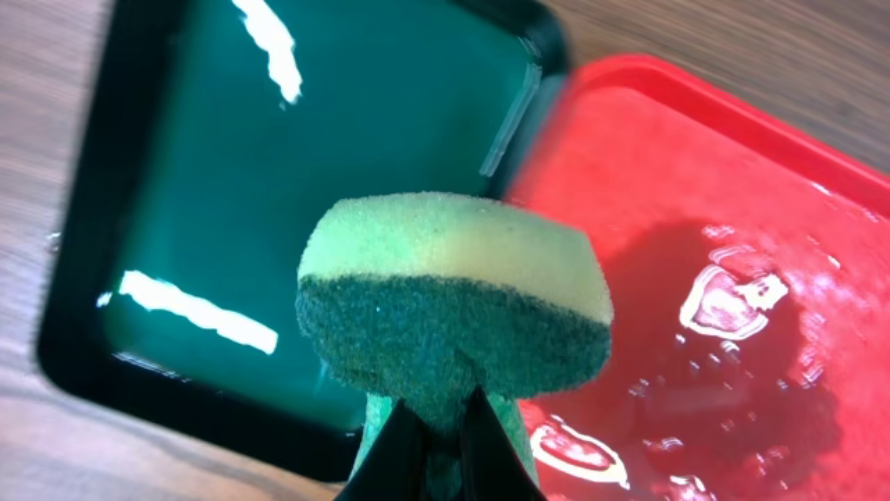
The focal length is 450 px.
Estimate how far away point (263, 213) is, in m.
0.247
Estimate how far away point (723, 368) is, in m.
0.285
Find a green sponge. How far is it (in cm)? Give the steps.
Location: (452, 298)
Edge pixels: (298, 276), (605, 357)
Size in pixels = √((605 − 298)² + (357 − 276)²) = 318 px
Real size ≈ 6.0 cm
Depth = focal length × real size / size in pixels = 450 × 6.0 / 318 = 8.5 cm
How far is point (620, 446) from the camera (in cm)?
30.0
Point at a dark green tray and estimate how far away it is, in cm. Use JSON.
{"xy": [220, 159], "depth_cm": 23.8}
